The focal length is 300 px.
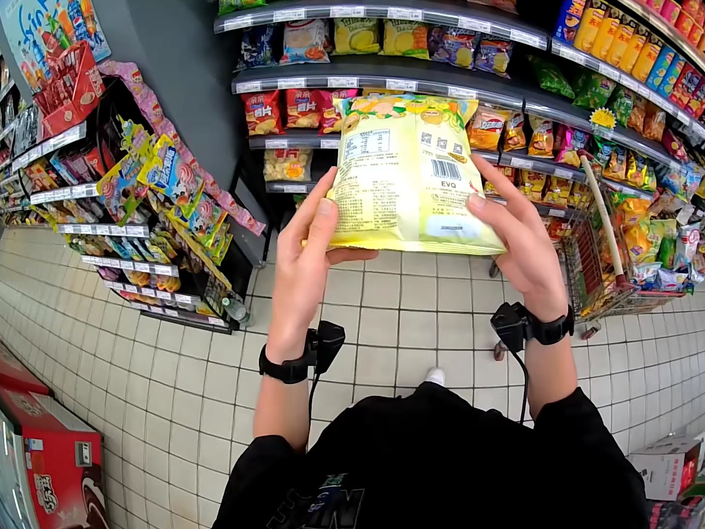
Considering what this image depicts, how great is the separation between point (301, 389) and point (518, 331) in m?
0.267

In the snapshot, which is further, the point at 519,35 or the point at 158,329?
the point at 158,329

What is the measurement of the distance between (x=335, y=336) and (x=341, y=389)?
3.897 feet

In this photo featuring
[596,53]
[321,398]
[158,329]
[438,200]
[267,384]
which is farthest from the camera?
[158,329]

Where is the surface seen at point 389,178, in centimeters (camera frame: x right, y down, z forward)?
(3.2, -7.6, 26.0)

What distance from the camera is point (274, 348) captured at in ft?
0.968

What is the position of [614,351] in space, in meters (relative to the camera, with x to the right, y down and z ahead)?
(1.735, 0.593, 1.383)

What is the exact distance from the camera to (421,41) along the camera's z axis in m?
0.795

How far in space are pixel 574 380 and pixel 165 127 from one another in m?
1.136

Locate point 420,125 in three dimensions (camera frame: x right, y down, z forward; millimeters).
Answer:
(66, -139, 272)

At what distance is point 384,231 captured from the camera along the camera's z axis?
27.2 cm

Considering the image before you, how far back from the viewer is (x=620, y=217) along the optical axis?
2.425ft

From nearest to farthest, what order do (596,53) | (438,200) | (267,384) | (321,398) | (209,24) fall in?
1. (438,200)
2. (267,384)
3. (596,53)
4. (209,24)
5. (321,398)

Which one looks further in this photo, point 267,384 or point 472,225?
point 267,384

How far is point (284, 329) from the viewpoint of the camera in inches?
11.10

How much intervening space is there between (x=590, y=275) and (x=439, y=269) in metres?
0.851

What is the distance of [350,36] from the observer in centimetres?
80.3

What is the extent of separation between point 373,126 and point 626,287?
83.3 cm

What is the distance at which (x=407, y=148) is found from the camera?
0.860 feet

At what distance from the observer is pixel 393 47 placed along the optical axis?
0.831 meters

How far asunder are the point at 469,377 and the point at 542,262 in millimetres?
1366

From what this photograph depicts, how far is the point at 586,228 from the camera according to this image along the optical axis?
953 millimetres

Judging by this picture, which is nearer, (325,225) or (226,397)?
(325,225)
